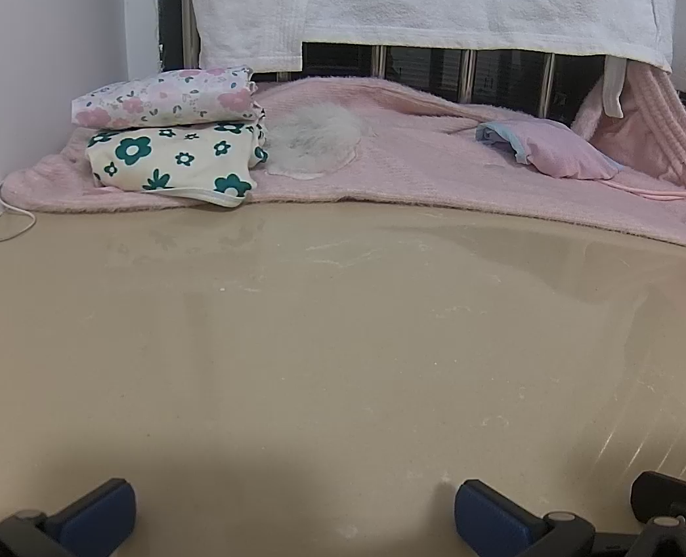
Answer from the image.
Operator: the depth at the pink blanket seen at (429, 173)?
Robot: Approx. 16.9 in
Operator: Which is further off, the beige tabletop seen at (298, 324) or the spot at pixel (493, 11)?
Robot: The spot at pixel (493, 11)
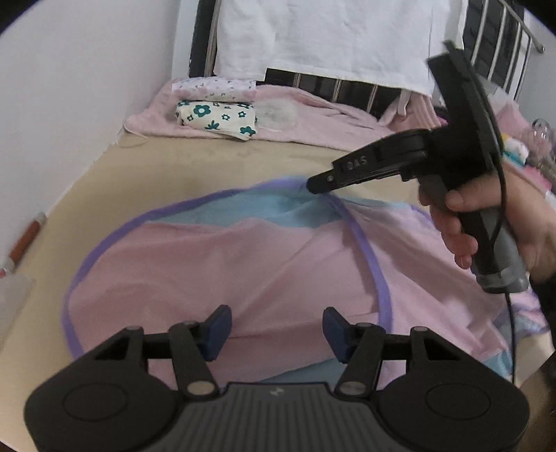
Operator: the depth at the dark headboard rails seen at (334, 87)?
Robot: Approx. 27.2 in
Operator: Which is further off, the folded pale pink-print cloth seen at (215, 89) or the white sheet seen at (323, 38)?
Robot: The white sheet
